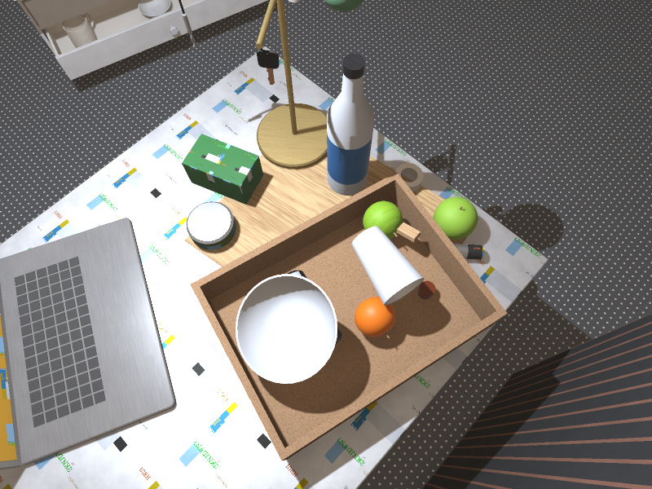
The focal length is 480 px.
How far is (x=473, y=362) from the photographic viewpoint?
1.379 m

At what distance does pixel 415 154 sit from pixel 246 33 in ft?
2.786

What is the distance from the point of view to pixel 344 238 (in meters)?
0.871

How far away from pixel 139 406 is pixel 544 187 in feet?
4.620

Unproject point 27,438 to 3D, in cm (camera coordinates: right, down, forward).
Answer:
(-45.9, 29.7, 73.4)

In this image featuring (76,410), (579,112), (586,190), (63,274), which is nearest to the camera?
(76,410)

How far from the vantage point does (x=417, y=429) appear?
4.291ft

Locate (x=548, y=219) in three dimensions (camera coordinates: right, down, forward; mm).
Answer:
(727, -81, 1560)

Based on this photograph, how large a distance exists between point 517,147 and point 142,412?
146.2 centimetres

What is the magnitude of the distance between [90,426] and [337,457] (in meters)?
0.383

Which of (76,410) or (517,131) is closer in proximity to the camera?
(76,410)

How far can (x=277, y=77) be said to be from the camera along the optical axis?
1.031 meters

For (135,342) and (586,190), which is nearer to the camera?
(135,342)

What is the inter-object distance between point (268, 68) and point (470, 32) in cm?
155.2

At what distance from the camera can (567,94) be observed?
69.51 inches

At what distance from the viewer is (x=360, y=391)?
0.764 meters

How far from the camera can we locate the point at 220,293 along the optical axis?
2.721ft

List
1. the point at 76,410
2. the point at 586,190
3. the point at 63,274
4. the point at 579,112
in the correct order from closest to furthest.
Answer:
the point at 76,410 → the point at 63,274 → the point at 586,190 → the point at 579,112

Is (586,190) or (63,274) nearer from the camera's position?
(63,274)

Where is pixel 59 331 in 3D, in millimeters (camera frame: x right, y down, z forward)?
(-446, 145, 799)

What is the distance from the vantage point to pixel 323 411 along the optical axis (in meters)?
0.752

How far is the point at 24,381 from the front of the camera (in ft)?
2.521

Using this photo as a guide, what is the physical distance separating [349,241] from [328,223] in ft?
0.198
